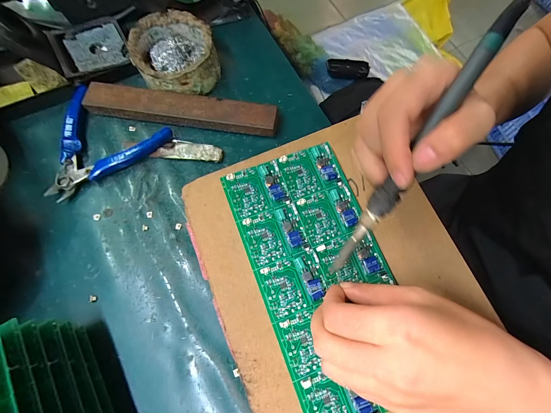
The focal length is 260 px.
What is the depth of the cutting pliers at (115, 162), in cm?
27.3
